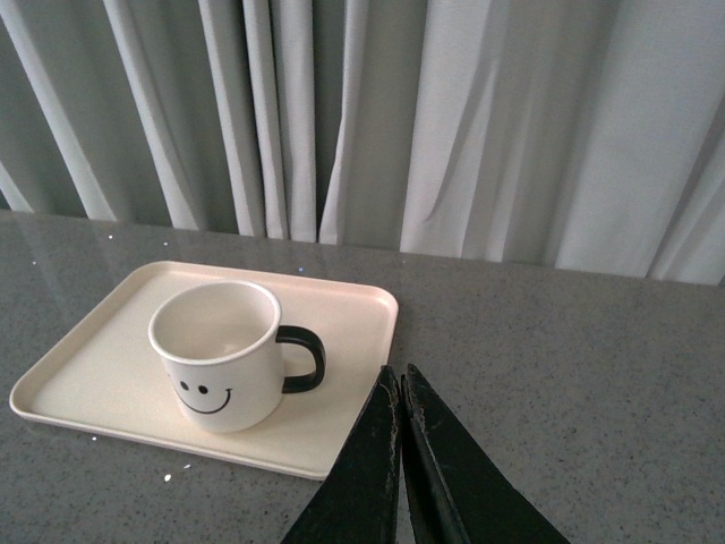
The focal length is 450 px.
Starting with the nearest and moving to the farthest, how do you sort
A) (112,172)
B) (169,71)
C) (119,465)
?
(119,465), (169,71), (112,172)

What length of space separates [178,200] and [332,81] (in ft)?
0.871

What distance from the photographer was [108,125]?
1.887ft

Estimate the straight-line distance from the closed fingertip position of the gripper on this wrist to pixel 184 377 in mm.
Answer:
248

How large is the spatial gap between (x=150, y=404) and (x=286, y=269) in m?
0.223

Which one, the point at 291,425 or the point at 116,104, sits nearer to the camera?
the point at 291,425

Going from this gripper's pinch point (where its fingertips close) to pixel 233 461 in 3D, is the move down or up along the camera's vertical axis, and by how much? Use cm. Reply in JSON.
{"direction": "down", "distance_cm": 11.1}

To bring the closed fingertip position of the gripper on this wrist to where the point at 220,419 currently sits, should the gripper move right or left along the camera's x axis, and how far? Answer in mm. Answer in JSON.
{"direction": "left", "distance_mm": 114}

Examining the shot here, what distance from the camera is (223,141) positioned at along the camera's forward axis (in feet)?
1.819

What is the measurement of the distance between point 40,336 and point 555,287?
21.59 inches

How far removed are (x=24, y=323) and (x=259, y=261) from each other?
0.825 feet

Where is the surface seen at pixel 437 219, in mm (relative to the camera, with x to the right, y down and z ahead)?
(88, -68, 531)

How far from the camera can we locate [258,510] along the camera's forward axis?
0.302m

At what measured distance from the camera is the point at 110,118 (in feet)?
1.878

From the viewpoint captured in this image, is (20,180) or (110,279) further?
(20,180)

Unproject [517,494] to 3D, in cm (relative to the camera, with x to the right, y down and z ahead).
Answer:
(2.2, 3.1, 6.4)

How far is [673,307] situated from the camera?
0.483m

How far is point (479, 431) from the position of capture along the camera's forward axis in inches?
13.94

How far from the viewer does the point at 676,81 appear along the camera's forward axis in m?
0.388

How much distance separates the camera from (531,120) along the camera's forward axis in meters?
0.452

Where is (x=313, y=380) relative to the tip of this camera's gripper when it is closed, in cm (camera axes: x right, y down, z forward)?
(-4.7, 6.0, 26.1)

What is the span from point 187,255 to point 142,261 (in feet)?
0.178

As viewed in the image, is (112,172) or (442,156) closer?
(442,156)

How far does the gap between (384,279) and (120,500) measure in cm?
32.8

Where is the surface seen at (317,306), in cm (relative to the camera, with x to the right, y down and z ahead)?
(-4.8, 3.1, 48.0)

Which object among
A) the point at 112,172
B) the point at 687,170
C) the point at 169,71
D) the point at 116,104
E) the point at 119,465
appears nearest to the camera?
the point at 119,465

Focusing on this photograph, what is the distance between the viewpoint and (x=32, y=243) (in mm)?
593
